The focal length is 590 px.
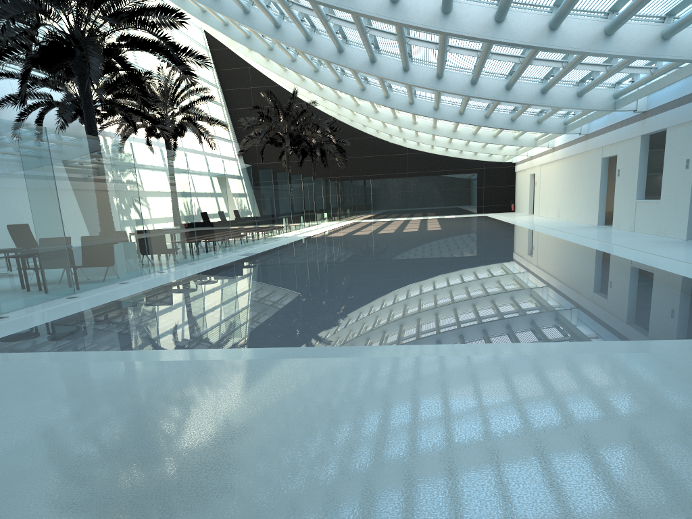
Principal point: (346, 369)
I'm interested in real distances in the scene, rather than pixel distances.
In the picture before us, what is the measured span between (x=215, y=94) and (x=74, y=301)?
114 feet

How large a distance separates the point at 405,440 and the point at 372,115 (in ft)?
91.6

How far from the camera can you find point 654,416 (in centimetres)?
335

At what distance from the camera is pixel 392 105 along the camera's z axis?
2232cm

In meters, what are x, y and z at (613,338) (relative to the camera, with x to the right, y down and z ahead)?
(2.41, -0.27, 5.30)

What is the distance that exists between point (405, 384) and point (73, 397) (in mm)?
2401

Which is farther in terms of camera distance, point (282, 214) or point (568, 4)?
point (282, 214)

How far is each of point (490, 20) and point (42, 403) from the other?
403 inches

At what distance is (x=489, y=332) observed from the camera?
228 inches

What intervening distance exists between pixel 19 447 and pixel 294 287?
6.64m

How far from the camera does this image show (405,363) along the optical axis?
15.4 ft

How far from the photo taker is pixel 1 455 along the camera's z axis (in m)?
3.29

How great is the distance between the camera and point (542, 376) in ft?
13.7

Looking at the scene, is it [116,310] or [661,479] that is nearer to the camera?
[661,479]

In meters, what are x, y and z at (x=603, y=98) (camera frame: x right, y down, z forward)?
(6.98, -7.35, 15.98)

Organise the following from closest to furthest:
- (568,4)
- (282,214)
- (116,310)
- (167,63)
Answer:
(116,310)
(568,4)
(167,63)
(282,214)

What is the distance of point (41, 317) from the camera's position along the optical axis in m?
8.04

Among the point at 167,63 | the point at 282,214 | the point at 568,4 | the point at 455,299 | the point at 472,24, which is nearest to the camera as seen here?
the point at 455,299

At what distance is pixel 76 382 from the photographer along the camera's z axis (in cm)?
466

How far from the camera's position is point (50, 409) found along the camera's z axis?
4053 millimetres

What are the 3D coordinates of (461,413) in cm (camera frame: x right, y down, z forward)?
(70, 27, 356)

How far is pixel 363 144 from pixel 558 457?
40.9m

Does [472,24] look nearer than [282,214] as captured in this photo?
Yes
